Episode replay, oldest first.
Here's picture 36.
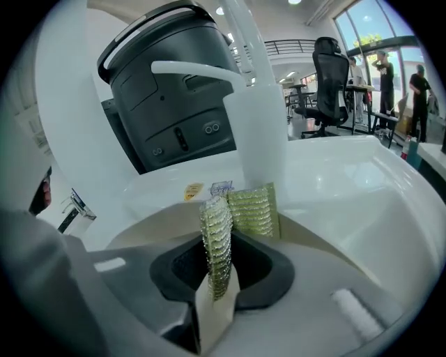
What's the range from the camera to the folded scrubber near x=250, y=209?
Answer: 9.6 centimetres
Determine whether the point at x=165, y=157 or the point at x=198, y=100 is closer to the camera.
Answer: the point at x=198, y=100
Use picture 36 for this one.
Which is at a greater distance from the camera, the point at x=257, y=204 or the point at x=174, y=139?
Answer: the point at x=174, y=139
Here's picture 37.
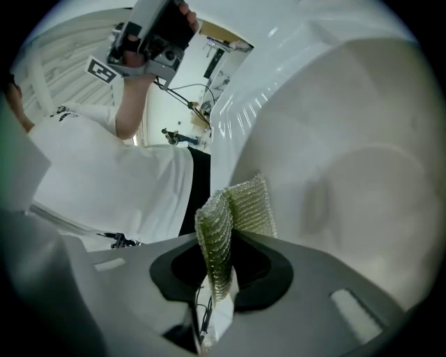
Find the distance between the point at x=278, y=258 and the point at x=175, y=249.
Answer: 6.8 centimetres
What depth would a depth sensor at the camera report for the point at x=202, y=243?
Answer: 7.3 centimetres
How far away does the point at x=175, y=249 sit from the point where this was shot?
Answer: 6.1 centimetres
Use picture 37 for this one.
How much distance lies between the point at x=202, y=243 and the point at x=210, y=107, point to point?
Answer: 74.9 centimetres
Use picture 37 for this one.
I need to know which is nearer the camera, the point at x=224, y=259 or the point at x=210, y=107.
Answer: the point at x=224, y=259
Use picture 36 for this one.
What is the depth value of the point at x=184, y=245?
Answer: 7.0 centimetres
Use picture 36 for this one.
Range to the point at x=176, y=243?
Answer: 7.1 centimetres
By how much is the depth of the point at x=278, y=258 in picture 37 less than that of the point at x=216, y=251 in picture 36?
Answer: 2.5 centimetres
